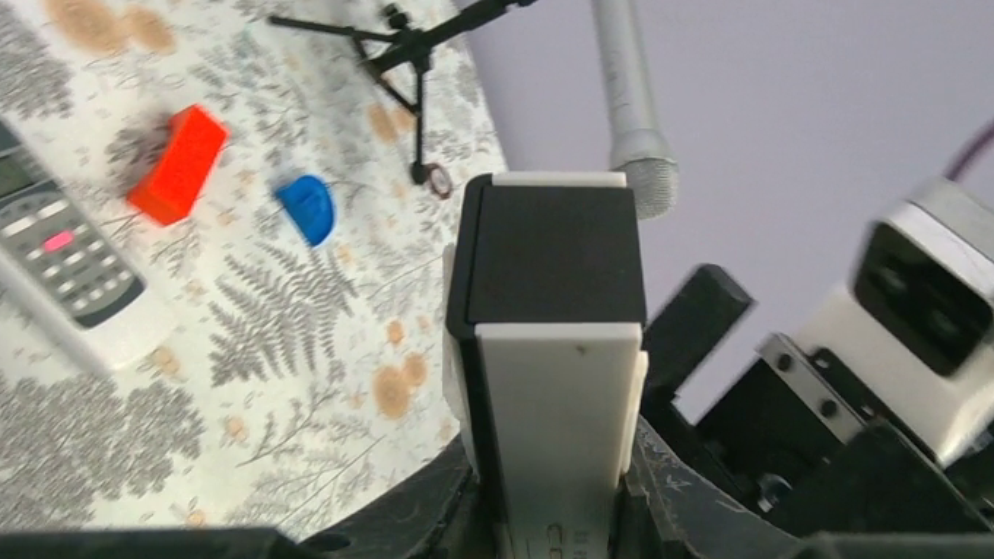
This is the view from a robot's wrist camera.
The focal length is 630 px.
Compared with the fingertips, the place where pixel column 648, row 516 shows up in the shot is lower.
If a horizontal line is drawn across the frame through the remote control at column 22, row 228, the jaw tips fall below it.
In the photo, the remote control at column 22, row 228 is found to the left of the gripper.
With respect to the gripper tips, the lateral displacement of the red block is 9.2 inches to the left.
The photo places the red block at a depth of 14.1 inches.
